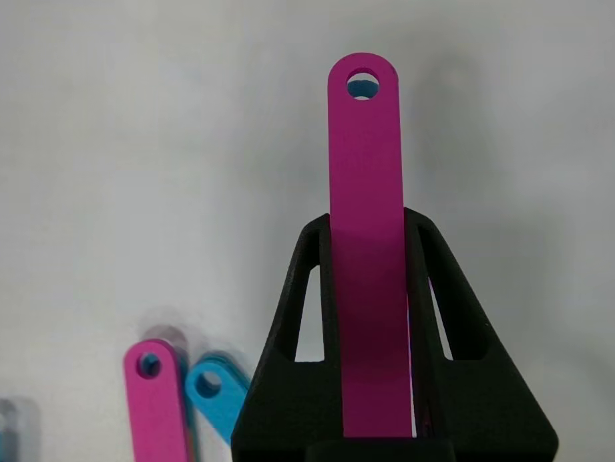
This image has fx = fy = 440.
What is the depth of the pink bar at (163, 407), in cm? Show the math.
Real size ~ 2.0 cm
Edge pixels: (129, 412), (184, 405)
Size in pixels = sqrt((184 - 129)**2 + (412 - 405)**2) = 55 px
Distance = focal length * real size / size in pixels = 440 * 2.0 / 55 = 16.0 cm
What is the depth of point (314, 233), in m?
0.119
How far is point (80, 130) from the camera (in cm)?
16.9
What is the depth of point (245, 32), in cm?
16.6
